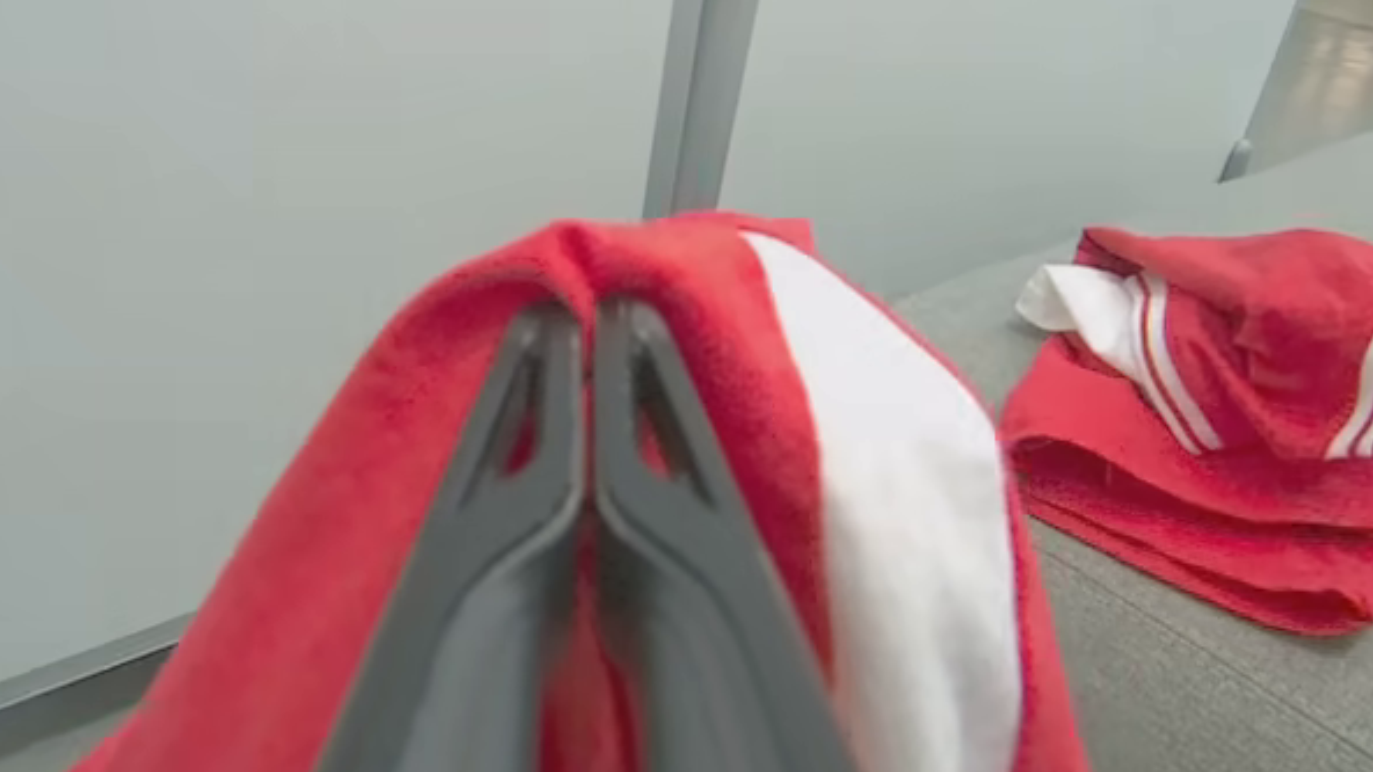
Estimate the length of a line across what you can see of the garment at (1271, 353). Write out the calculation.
Actual span: about 15.4 cm
Edges: (1164, 577), (1330, 232)
Apparent span = sqrt((1330 - 1164)^2 + (577 - 232)^2) = 383 px
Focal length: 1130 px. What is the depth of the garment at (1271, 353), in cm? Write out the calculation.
Depth = focal length * actual span / apparent span = 1130 * 15.4 / 383 = 45.4 cm
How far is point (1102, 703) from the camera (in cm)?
41.6
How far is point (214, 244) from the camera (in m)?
0.60
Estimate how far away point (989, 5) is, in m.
0.95
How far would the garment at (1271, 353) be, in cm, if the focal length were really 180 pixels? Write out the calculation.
Depth = focal length * actual span / apparent span = 180 * 15.4 / 383 = 7.2 cm
